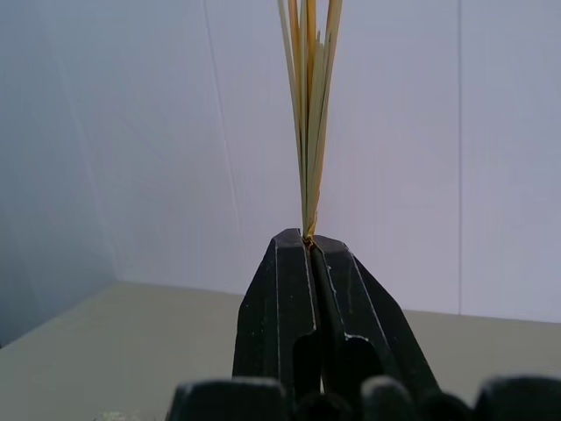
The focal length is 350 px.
Seen from the camera, the surface at (312, 235) lies at a depth of 8.8 cm.
Of the surface at (210, 55) and the surface at (424, 94), the camera is farther from the surface at (210, 55).
The picture puts the surface at (526, 302) at a depth of 53.4 cm.
Behind the surface at (299, 104), at a greater camera distance, sits the surface at (436, 256), by 48.4 cm.
